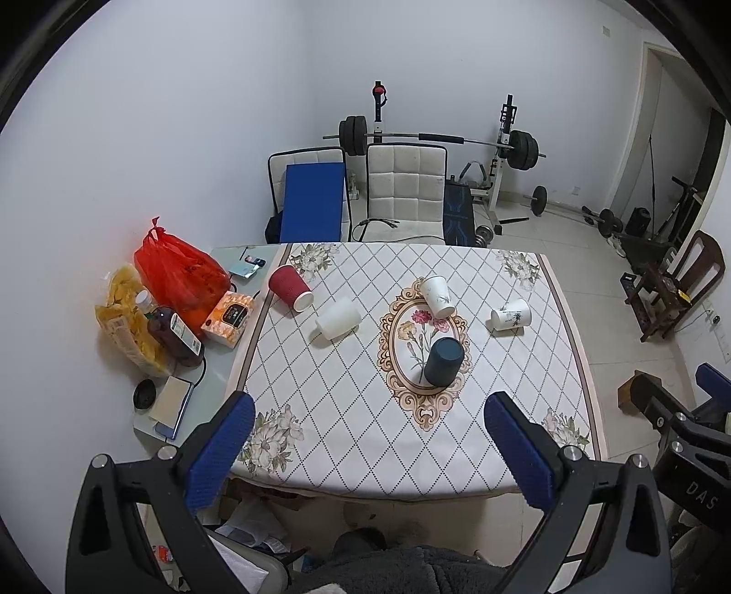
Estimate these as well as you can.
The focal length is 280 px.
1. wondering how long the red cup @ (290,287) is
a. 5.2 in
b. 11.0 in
a.
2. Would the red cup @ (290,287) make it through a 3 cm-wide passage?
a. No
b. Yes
a.
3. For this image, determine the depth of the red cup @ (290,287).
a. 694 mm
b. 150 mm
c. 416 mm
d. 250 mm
a.
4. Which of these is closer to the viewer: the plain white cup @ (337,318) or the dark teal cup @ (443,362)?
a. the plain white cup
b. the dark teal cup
b.
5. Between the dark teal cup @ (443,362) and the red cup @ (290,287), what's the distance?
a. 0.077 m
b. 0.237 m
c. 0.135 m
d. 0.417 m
d.
